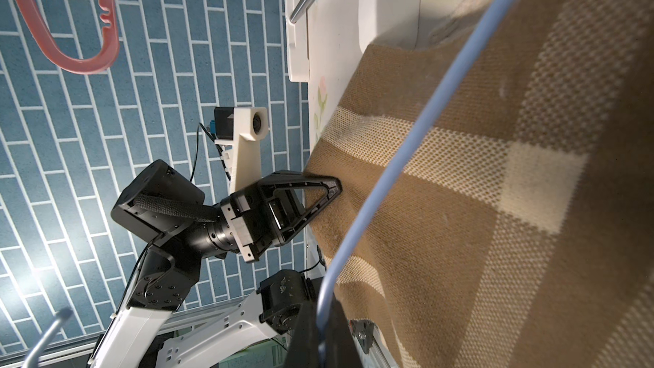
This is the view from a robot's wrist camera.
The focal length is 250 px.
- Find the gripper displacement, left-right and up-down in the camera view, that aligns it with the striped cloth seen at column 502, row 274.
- Right: 3.1 in and up: 0.2 in
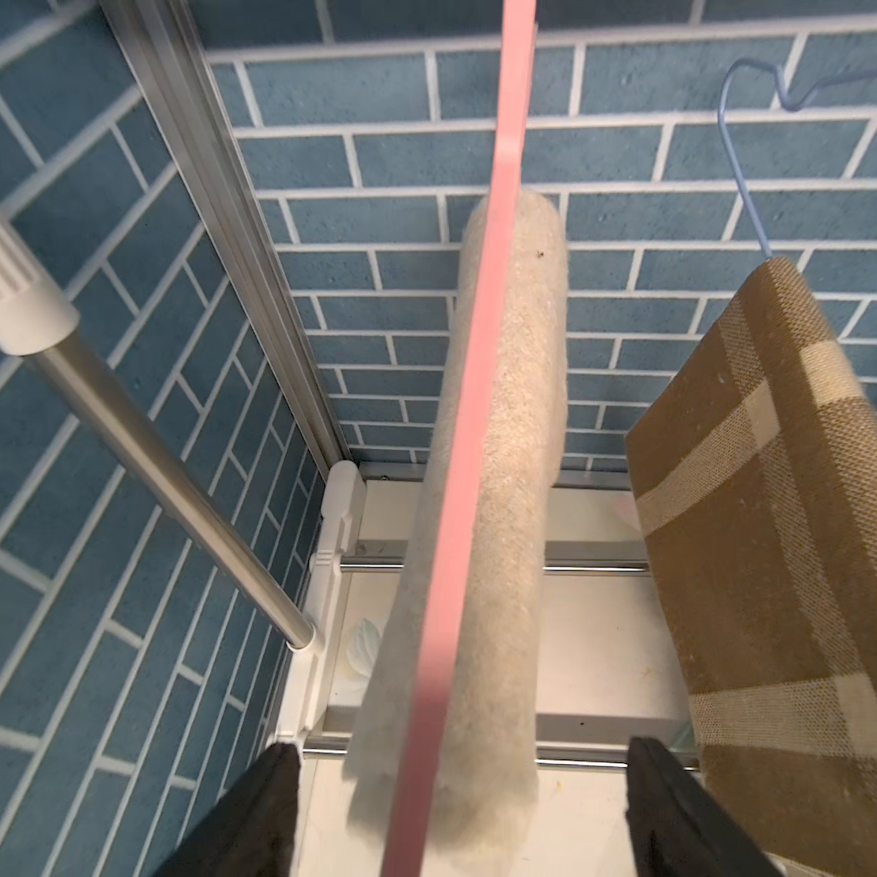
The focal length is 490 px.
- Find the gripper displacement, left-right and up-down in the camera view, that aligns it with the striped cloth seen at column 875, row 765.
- Right: 6.7 in and down: 4.0 in
